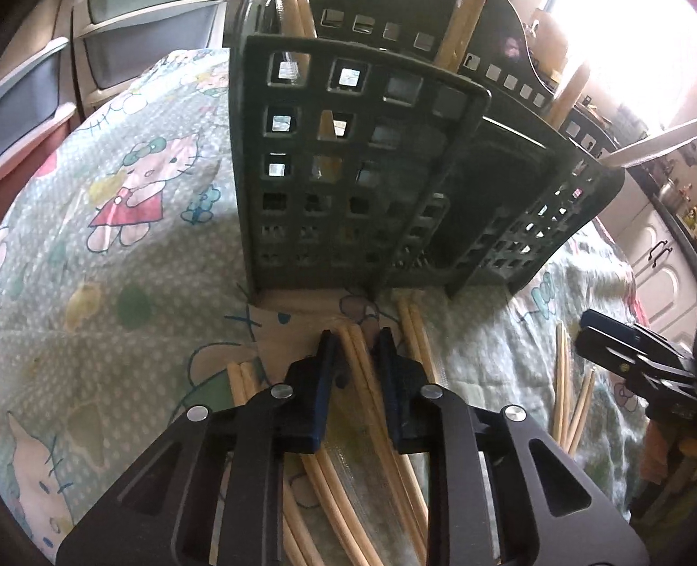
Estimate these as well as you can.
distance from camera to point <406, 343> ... 12.5 cm.
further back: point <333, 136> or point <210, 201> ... Point <210, 201>.
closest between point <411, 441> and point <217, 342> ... Point <411, 441>.
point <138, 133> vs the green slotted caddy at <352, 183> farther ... Point <138, 133>.
